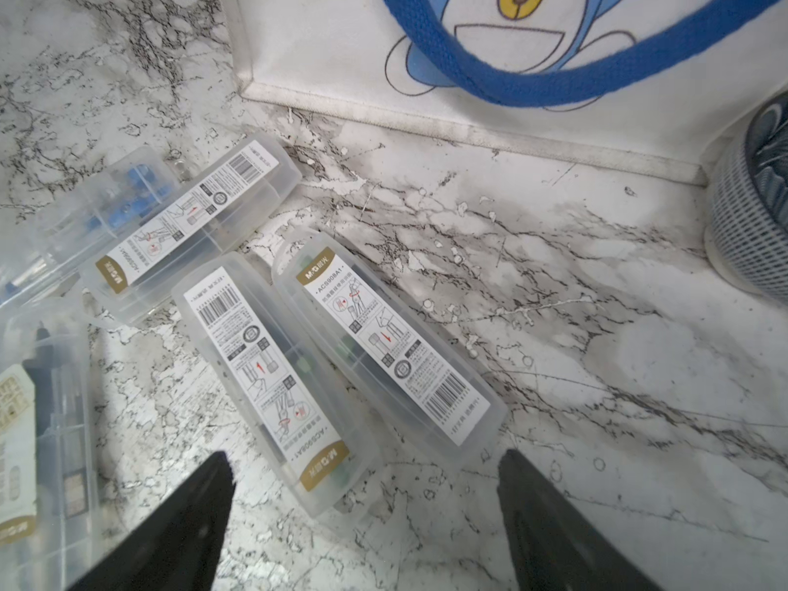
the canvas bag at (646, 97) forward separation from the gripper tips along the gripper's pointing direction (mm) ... 145
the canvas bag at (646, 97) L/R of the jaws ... right
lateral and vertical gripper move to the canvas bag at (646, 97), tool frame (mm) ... right by 155, then up by 94
